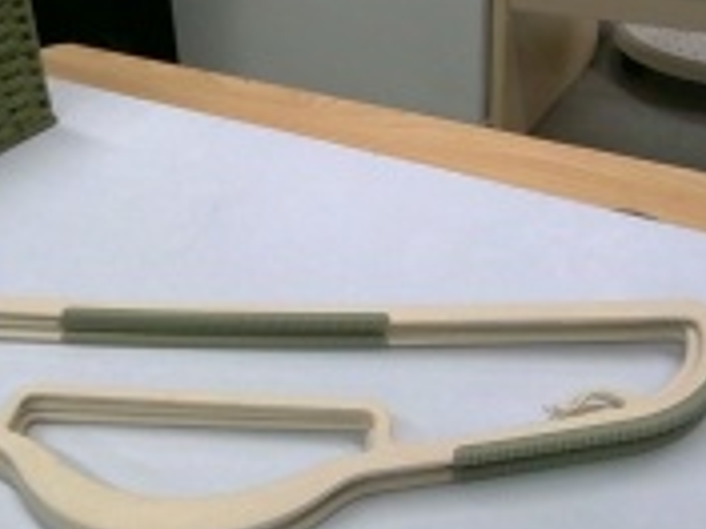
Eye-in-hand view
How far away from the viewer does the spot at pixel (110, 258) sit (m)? 0.449 m
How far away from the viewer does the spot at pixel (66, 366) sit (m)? 0.382 m
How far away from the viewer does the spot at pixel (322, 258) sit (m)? 0.439 m
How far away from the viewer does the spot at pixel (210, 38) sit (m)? 1.934 m
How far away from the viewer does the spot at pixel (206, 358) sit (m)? 0.381 m
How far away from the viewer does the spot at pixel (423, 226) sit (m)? 0.459 m
